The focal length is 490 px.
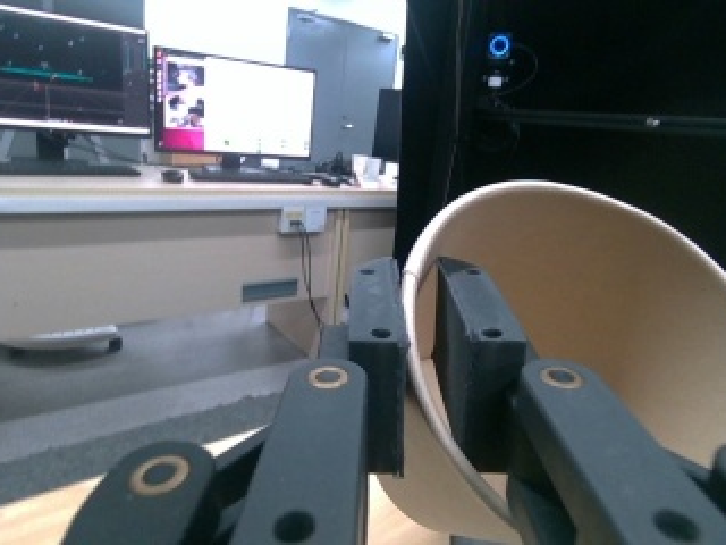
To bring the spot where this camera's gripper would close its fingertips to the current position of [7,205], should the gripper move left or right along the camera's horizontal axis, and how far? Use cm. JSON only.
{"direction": "left", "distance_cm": 89.4}

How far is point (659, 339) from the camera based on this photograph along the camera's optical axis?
6.33 inches

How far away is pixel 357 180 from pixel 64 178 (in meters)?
1.03

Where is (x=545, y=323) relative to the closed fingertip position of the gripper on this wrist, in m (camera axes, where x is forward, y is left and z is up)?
(0.070, -0.058, -0.012)

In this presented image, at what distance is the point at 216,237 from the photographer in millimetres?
1572

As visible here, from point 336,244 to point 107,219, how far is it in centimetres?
77.5

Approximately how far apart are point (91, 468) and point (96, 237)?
63.2 centimetres

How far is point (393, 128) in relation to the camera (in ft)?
7.83

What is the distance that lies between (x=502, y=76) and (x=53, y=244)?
1.40m

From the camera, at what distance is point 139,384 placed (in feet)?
5.77

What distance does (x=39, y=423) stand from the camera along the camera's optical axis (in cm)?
149.0

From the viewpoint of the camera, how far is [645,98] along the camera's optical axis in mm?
1214

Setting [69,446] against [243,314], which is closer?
[69,446]

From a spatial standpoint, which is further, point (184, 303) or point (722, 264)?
point (184, 303)

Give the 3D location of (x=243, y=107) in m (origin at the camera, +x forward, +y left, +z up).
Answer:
(1.848, 0.447, 0.618)

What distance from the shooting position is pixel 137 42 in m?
1.61

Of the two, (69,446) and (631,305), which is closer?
(631,305)

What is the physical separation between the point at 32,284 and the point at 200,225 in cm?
47.3

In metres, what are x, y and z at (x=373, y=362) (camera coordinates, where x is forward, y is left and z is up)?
(0.080, -0.002, -0.015)

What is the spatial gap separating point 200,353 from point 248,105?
1013mm

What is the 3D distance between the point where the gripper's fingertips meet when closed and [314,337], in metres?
1.95

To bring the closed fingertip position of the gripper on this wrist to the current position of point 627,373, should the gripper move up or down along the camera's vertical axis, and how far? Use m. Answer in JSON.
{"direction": "down", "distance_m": 0.027}

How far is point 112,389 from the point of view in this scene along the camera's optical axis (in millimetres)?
1720

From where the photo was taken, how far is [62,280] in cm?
135.5

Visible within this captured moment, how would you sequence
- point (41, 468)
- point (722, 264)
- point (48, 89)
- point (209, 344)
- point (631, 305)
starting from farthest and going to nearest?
point (209, 344) → point (48, 89) → point (41, 468) → point (722, 264) → point (631, 305)

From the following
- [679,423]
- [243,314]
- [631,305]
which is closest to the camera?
[679,423]

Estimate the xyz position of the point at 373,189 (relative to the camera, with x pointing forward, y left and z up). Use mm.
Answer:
(1895, -39, 318)
